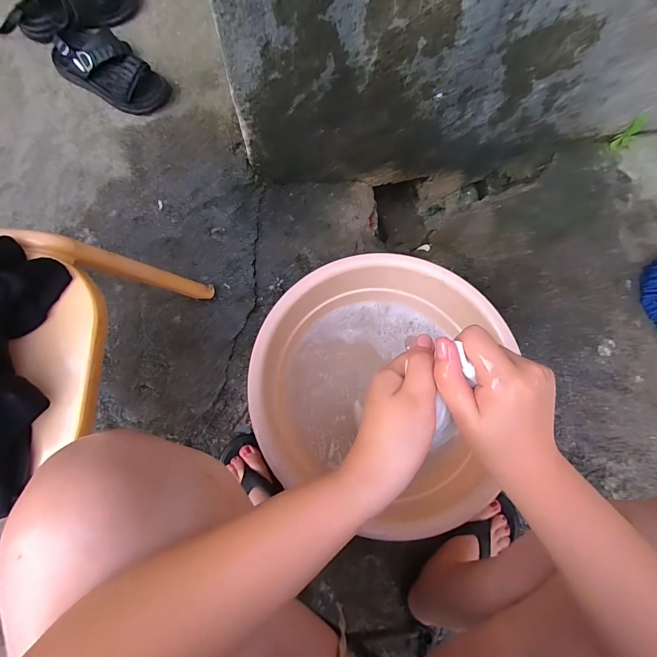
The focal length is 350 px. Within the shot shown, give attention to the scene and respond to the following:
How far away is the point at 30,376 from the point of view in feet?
1.238

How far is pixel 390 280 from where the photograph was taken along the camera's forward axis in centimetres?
64.3

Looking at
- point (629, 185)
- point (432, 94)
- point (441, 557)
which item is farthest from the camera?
point (629, 185)

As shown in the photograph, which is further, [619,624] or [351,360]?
[351,360]

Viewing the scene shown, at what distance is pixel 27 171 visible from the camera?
0.681 metres

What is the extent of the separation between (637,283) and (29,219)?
3.965ft

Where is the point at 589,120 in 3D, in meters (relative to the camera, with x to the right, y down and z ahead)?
(0.545, -0.435, 0.741)

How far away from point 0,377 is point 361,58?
2.043 feet

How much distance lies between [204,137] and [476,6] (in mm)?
508

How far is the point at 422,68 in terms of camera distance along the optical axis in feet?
1.882

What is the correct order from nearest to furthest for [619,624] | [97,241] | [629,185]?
[619,624], [97,241], [629,185]

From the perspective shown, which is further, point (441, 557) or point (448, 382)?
point (441, 557)

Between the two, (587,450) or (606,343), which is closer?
(587,450)

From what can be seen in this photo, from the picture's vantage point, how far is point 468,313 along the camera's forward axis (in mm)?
621

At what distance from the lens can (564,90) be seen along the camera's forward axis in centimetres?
66.2

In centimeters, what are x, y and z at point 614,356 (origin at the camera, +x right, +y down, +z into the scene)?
(56.4, 5.5, 69.9)

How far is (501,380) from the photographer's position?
239mm

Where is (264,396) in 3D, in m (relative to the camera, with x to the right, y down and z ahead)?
(-0.101, 0.109, 0.566)

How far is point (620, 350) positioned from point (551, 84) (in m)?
0.521

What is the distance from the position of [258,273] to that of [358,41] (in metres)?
0.423

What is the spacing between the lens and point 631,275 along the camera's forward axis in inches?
28.98

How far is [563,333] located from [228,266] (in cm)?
70.0

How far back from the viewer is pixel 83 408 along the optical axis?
393 mm
